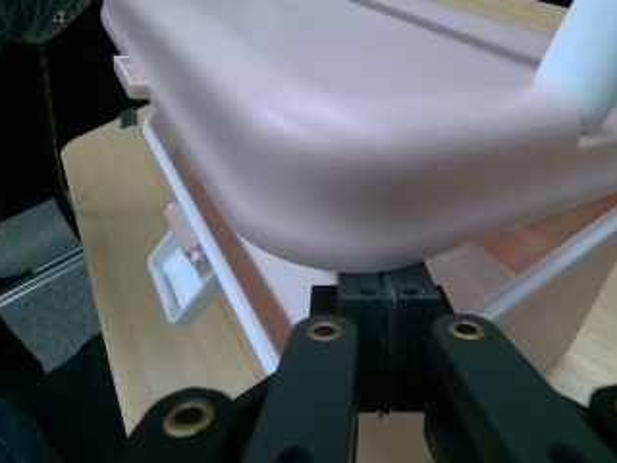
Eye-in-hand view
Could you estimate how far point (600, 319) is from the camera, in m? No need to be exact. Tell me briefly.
Measured from the camera, point (600, 319) is 0.24 meters away.
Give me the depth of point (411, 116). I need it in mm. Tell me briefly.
The estimated depth of point (411, 116) from the camera is 72 millimeters.
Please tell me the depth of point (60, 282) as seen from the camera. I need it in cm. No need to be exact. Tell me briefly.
Relative to the camera, point (60, 282) sits at a depth of 135 centimeters.
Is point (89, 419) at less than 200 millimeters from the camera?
No.
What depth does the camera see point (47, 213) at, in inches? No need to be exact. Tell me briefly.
The depth of point (47, 213) is 62 inches.
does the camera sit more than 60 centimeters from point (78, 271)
Yes.
